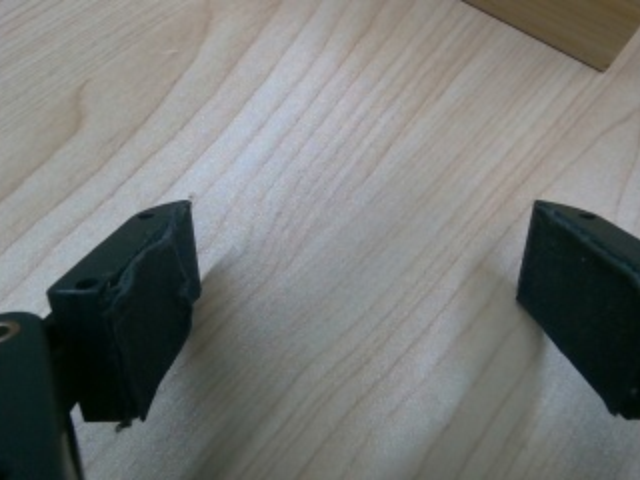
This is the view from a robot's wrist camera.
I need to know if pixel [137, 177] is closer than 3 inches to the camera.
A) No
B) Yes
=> A
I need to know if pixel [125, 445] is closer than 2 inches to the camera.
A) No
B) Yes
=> A
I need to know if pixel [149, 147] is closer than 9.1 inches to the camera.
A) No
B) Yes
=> B
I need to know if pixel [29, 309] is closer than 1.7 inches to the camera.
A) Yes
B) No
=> B
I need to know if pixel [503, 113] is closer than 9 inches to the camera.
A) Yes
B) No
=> A
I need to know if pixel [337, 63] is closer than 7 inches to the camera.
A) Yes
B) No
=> A
